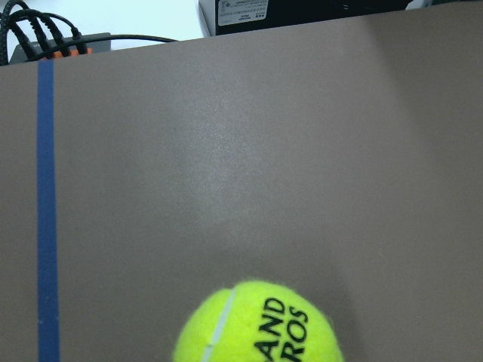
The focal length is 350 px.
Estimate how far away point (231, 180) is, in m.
0.213
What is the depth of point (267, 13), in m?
0.350
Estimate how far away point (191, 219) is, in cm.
20.2
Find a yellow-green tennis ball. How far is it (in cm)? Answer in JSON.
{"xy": [255, 320], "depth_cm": 12.9}
